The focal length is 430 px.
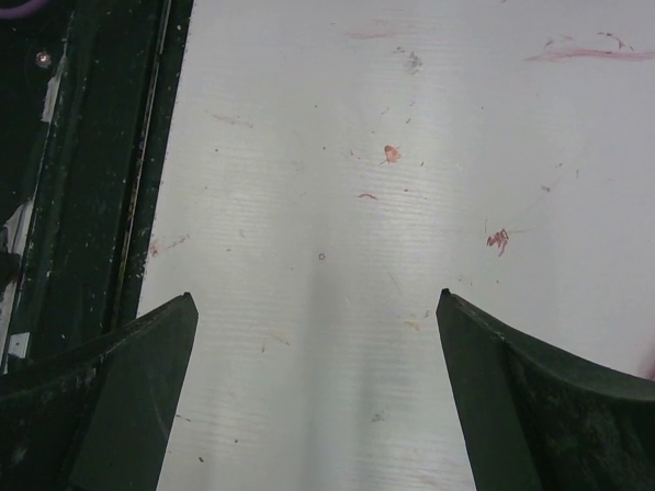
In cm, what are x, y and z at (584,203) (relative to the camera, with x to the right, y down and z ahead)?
(17.3, -2.8, 28.6)

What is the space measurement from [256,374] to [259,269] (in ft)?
0.220

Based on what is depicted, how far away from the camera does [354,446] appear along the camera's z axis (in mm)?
260

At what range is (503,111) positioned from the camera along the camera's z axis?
0.301 m

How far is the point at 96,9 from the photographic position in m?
0.328

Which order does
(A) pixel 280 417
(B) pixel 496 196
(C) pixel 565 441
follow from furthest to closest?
(B) pixel 496 196 → (A) pixel 280 417 → (C) pixel 565 441

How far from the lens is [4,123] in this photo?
0.309 meters

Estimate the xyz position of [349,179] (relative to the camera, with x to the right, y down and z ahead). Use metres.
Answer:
(0.015, -0.045, 0.295)

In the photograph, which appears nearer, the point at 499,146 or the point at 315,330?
the point at 315,330

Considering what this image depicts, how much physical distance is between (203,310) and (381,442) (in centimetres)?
13.9

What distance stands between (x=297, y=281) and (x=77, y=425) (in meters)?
0.202

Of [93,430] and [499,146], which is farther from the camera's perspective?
[499,146]

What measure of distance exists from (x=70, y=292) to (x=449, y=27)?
0.325 m

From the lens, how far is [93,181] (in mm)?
301

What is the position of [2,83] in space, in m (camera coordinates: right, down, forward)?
(-0.238, -0.118, 0.316)

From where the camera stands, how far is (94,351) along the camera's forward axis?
0.319 feet

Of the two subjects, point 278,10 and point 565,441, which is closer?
point 565,441

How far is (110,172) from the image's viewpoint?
0.992ft

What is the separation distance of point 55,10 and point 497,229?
364 mm

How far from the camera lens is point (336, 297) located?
0.279 meters

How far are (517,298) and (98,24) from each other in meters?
0.361

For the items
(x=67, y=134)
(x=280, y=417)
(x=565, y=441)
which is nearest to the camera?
(x=565, y=441)

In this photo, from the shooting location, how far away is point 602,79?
30.4cm
